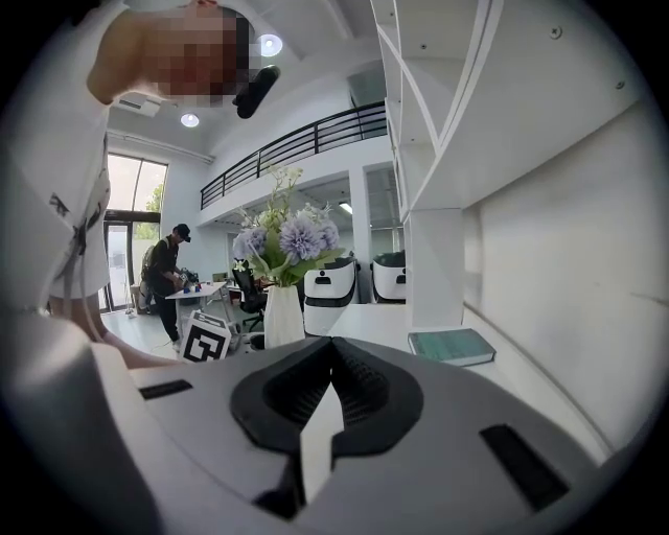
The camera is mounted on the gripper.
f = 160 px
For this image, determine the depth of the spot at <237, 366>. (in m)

Approximately 0.061 meters.

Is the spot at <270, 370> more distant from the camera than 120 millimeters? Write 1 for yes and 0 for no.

0

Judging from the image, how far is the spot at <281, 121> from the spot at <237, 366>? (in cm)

I get 347.8 centimeters.

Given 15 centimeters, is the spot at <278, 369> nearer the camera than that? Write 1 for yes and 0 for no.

1

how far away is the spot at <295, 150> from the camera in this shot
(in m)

Depth: 2.141 meters.

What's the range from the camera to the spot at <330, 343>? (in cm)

It's 9.7 centimeters away.

